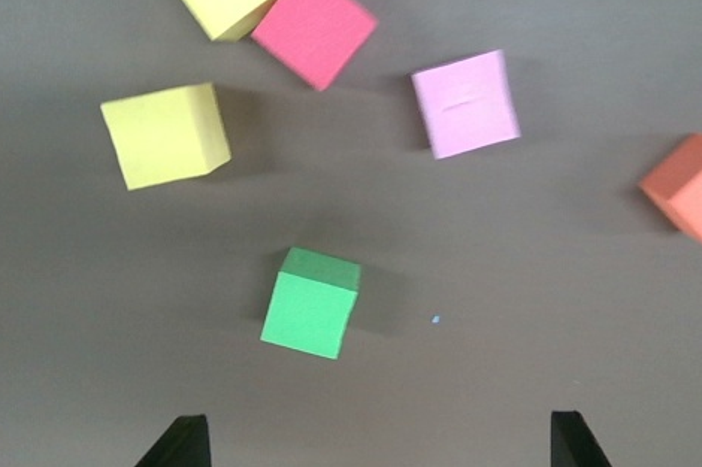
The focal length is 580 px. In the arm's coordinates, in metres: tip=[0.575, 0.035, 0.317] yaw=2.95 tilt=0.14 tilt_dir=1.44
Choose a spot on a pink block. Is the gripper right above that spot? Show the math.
Pink block: pixel (314, 27)
Where the gripper would land: (397, 186)
Offset right in the picture ≈ -0.053 m
Offset up in the picture ≈ 0.123 m
Picture right, in the arm's axes = (cos(yaw), sin(yaw)) = (cos(2.95), sin(2.95)) = (-0.982, 0.190)
Picture up, in the arm's axes = (-sin(yaw), cos(yaw)) = (-0.190, -0.982)
Move = offset right × picture right + offset up × picture up = -0.053 × (-0.982, 0.190) + 0.123 × (-0.190, -0.982) = (0.029, -0.131) m
New position = tip + move = (0.575, 0.035) + (0.029, -0.131) = (0.604, -0.096) m
Length of the move = √(0.029² + (-0.131)²) = 0.134 m
Lined up (within 0.02 m)? 0.134 ≥ 0.02, so no
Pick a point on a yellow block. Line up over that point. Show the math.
Yellow block: pixel (168, 135)
Where the gripper would land: (397, 186)
Offset right in the picture ≈ -0.159 m
Offset up in the picture ≈ 0.054 m
Picture right, in the arm's axes = (cos(yaw), sin(yaw)) = (cos(2.95), sin(2.95)) = (-0.982, 0.190)
Picture up, in the arm's axes = (-sin(yaw), cos(yaw)) = (-0.190, -0.982)
Move = offset right × picture right + offset up × picture up = -0.159 × (-0.982, 0.190) + 0.054 × (-0.190, -0.982) = (0.146, -0.083) m
New position = tip + move = (0.575, 0.035) + (0.146, -0.083) = (0.721, -0.048) m
Length of the move = √(0.146² + (-0.083)²) = 0.168 m
Already lined up (within 0.02 m)? 0.168 ≥ 0.02, so no
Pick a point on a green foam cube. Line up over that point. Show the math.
Green foam cube: pixel (317, 285)
Where the gripper would land: (397, 186)
Offset right in the picture ≈ -0.061 m
Offset up in the picture ≈ -0.062 m
Picture right, in the arm's axes = (cos(yaw), sin(yaw)) = (cos(2.95), sin(2.95)) = (-0.982, 0.190)
Picture up, in the arm's axes = (-sin(yaw), cos(yaw)) = (-0.190, -0.982)
Move = offset right × picture right + offset up × picture up = -0.061 × (-0.982, 0.190) + (-0.062) × (-0.190, -0.982) = (0.072, 0.049) m
New position = tip + move = (0.575, 0.035) + (0.072, 0.049) = (0.647, 0.084) m
Length of the move = √(0.072² + 0.049²) = 0.087 m
Already lined up (within 0.02 m)? 0.087 ≥ 0.02, so no
